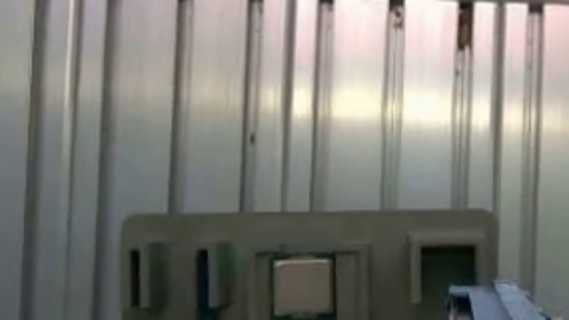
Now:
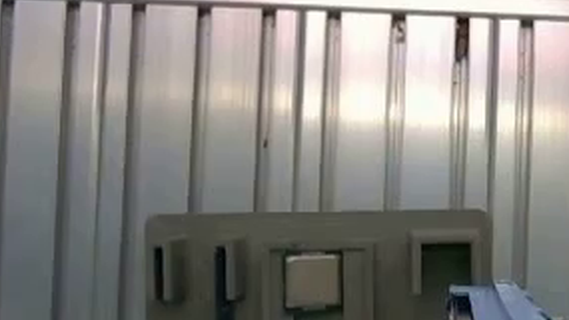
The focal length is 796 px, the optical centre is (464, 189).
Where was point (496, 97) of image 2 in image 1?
[502, 88]
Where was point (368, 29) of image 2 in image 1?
[363, 13]
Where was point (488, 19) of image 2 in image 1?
[493, 3]
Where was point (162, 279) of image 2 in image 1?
[139, 284]
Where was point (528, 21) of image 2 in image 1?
[536, 5]
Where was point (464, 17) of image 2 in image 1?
[467, 0]
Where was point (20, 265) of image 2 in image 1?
out of view
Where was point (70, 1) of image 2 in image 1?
out of view
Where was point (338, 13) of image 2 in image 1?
out of view
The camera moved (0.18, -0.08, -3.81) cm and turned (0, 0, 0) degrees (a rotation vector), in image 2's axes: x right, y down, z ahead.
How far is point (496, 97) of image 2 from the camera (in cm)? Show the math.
Match in image 1: (502, 88)
Lens distortion: small
Without the rotation = (502, 88) rotated by (0, 0, 0) degrees = (502, 88)
Parallax in y = 88 - 97 = -9 px, too small to triangulate
Depth: about 49.4 cm
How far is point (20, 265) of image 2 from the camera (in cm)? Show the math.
Match in image 1: out of view, so can't triangulate
Depth: about 47.9 cm
